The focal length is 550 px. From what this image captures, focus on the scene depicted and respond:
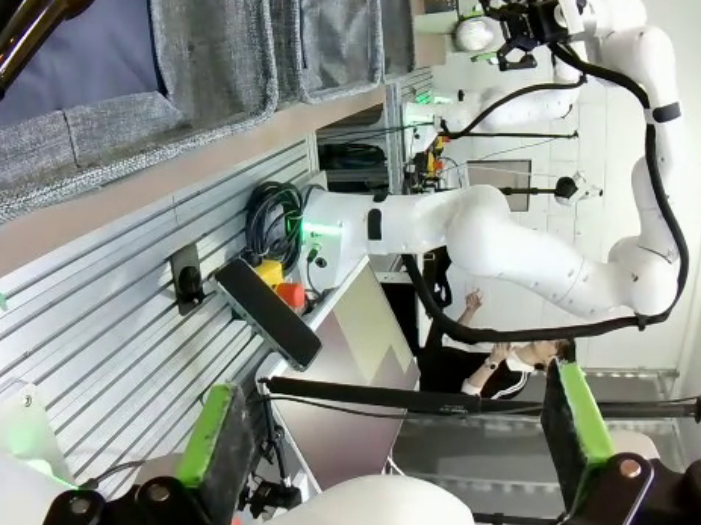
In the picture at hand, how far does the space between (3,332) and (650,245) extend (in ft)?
2.874

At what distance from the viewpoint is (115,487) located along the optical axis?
1.821 feet

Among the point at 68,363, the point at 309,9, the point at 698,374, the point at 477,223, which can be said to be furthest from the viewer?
the point at 698,374

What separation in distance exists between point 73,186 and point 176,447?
54.7cm

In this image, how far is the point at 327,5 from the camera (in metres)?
0.649

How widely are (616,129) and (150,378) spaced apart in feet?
10.765

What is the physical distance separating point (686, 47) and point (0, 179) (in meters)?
3.660

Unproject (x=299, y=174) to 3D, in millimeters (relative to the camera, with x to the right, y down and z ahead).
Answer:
(-98, -169, 1046)

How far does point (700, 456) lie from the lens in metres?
3.020

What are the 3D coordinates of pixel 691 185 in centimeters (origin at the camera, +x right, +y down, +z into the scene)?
(224.0, -47.5, 309.3)

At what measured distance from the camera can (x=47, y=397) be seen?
0.465 metres

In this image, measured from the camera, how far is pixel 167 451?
0.659 meters

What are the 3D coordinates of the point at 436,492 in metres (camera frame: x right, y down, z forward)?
(0.053, 0.136, 0.304)

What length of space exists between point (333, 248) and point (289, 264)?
3.97 inches

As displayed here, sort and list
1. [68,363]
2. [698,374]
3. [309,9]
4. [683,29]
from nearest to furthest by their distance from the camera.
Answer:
[68,363]
[309,9]
[683,29]
[698,374]

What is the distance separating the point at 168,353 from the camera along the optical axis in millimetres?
664

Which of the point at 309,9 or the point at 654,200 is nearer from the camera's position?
the point at 309,9

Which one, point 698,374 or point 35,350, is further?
point 698,374

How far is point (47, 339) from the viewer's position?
466 millimetres

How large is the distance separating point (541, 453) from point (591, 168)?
1.819 m

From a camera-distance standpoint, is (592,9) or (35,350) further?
(592,9)

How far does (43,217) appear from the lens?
0.971 feet

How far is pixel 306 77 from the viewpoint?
0.645m
